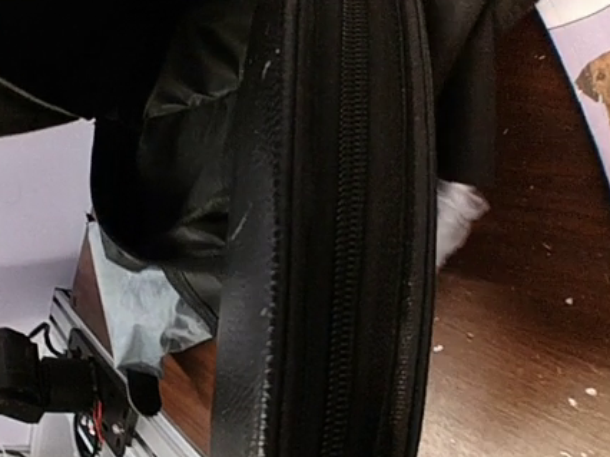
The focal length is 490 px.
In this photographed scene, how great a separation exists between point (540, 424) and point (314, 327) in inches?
6.32

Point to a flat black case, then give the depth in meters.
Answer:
[344,208], 0.093 meters

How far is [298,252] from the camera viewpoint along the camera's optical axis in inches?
3.55

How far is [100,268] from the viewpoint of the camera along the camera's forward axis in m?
0.367

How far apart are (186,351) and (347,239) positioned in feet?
1.063

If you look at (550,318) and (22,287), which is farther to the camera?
(22,287)

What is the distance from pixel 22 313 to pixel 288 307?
67.2 cm

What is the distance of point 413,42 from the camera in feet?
0.338

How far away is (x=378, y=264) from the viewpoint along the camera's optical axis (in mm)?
93

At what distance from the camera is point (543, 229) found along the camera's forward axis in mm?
209

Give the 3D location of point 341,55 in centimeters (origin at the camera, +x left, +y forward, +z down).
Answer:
(-0.8, 10.0, -3.7)

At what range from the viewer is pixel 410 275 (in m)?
0.093

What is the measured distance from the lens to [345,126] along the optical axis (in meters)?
0.096

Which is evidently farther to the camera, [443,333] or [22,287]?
[22,287]

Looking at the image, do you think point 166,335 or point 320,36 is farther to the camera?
point 166,335

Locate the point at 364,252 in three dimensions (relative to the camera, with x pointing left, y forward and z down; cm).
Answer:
(-1.1, 9.3, 0.5)

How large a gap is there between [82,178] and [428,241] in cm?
60.5

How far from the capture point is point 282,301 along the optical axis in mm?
89
